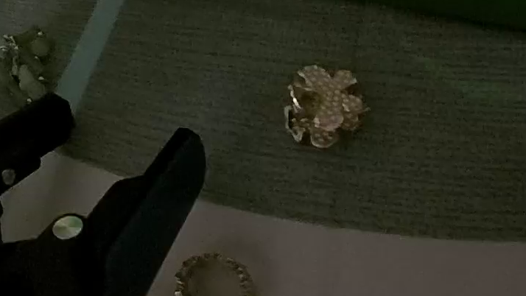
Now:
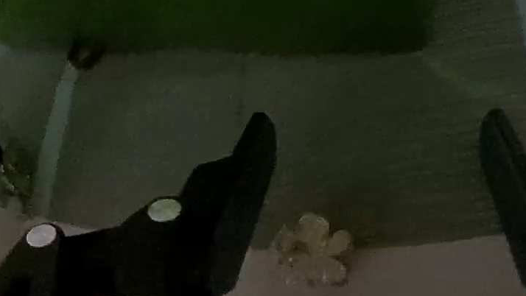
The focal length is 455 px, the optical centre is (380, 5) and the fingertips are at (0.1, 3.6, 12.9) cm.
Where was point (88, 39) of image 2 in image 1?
out of view
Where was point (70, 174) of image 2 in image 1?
[102, 102]
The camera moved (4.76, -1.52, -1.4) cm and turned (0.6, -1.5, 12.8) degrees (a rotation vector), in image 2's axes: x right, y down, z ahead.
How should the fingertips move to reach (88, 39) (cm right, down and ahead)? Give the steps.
Same point in image 1: out of view, so can't triangulate
Estimated depth ≈ 17.4 cm
Right of the camera ≈ -13.1 cm
Down from the camera ≈ 1.5 cm
From the fingertips = (right, down, depth) − fingertips = (-13.1, 1.5, 17.4) − (0.1, 3.6, 12.9) = (-13.2, -2.1, 4.5) cm
Between the fingers? no
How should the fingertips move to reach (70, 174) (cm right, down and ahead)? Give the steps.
Same point in image 1: (102, 102)
Lens distortion: too large to triangulate
Estimated depth ≈ 14.9 cm
Right of the camera ≈ -13.1 cm
Down from the camera ≈ 7.1 cm
From the fingertips = (right, down, depth) − fingertips = (-13.1, 7.1, 14.9) − (0.1, 3.6, 12.9) = (-13.2, 3.5, 2.0) cm
Between the fingers? no
